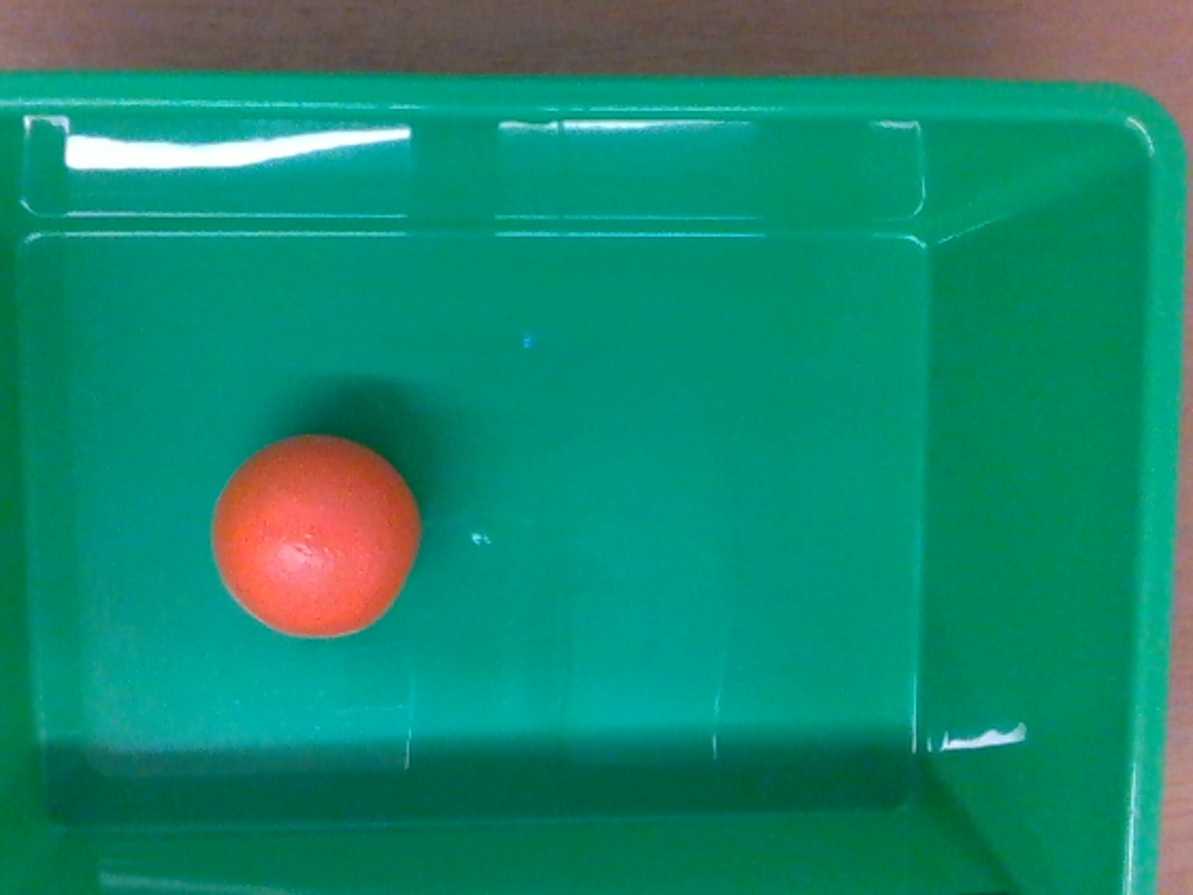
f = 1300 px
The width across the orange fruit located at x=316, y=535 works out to 7 centimeters.
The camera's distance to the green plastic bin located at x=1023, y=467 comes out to 44 centimeters.
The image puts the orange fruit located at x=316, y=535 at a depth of 44 centimeters.
